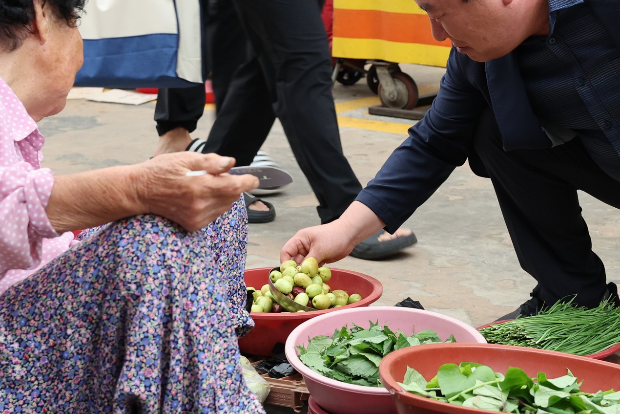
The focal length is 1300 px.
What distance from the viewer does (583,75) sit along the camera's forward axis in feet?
8.96

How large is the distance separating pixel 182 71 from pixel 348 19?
7.16 ft

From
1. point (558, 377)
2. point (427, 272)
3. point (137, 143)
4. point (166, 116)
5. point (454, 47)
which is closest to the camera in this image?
point (558, 377)

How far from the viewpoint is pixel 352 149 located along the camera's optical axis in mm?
5535

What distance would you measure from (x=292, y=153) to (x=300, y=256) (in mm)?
2545

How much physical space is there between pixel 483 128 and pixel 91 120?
366cm

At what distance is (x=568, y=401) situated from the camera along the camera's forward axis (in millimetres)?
2244

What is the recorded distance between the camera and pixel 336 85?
709cm

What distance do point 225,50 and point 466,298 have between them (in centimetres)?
147

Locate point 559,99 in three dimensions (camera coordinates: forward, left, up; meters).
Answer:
(2.80, -0.54, 0.23)

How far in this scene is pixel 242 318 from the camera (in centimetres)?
214

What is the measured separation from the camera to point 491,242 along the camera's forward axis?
4203 millimetres

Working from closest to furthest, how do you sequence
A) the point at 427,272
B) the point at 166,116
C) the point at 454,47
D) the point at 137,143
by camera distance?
the point at 454,47
the point at 427,272
the point at 166,116
the point at 137,143

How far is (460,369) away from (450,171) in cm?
71

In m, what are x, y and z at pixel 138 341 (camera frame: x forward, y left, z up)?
(1.93, 0.25, -0.19)

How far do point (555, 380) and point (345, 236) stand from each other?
66 cm

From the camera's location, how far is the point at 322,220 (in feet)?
13.2

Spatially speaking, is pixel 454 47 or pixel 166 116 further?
pixel 166 116

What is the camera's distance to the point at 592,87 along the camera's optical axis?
8.96 feet

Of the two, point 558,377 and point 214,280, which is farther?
point 558,377

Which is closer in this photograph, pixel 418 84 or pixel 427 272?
pixel 427 272

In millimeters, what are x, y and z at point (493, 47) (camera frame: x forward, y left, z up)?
(2647, -377, 328)

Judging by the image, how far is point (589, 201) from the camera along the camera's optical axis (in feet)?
15.4
